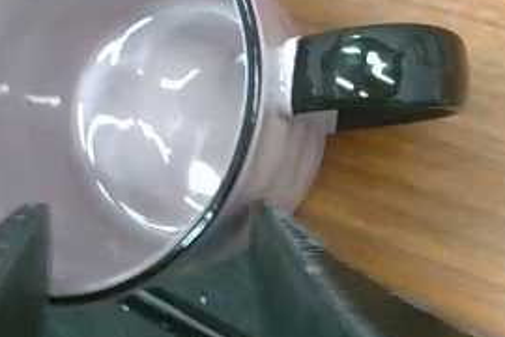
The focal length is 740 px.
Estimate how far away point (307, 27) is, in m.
0.217
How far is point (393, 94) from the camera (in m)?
0.139
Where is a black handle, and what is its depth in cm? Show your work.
Position in the image: (395, 73)
Opposite edges: (293, 86), (466, 64)
Span in the image = √((466 - 293)² + (86 - 64)²) = 174 px
True span ≈ 3.4 cm
Depth = focal length · true span / span in the image = 740 · 3.4 / 174 = 14.5 cm
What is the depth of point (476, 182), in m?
0.195
